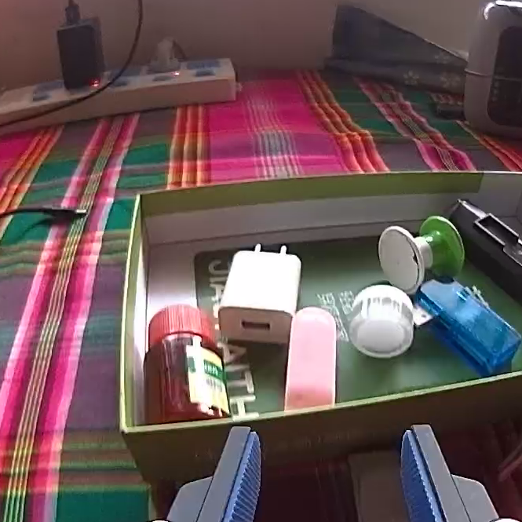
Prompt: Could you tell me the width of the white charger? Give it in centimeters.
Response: That'd be about 3.2 cm.

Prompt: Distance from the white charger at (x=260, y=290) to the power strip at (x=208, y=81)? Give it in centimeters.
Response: Somewhere around 30.0 cm.

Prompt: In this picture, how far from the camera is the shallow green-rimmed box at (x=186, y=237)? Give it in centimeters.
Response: The shallow green-rimmed box at (x=186, y=237) sits about 25.6 cm away.

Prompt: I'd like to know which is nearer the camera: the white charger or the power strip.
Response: Pretty sure it's the white charger.

